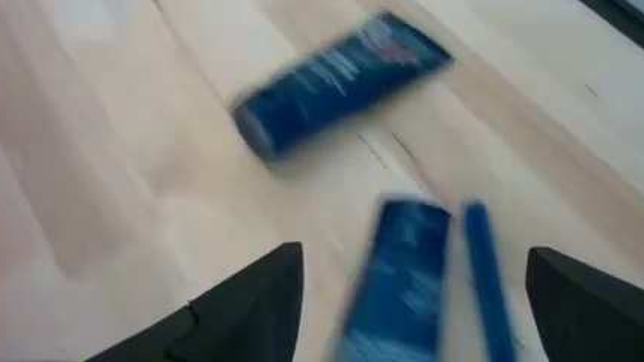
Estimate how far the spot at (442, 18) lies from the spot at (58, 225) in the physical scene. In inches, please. Roughly 7.9 in.
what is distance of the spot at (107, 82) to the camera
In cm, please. Roughly 24.3 cm.
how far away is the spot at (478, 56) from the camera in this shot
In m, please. Roughly 0.234 m.
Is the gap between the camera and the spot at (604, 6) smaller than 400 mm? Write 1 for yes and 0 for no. 1
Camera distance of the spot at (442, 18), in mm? Roughly 247 mm.
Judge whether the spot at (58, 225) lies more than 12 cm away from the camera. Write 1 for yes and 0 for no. 1
